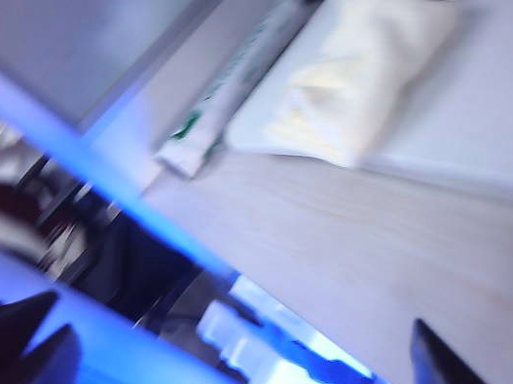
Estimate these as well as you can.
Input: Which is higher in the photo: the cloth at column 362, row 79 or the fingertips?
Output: The cloth at column 362, row 79.
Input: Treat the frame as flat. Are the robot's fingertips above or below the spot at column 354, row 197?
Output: Below.
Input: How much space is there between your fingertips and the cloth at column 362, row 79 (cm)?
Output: Approx. 35.4 cm.
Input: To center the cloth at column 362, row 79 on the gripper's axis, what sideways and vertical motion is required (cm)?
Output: 7.2 cm to the right; 7.8 cm down.
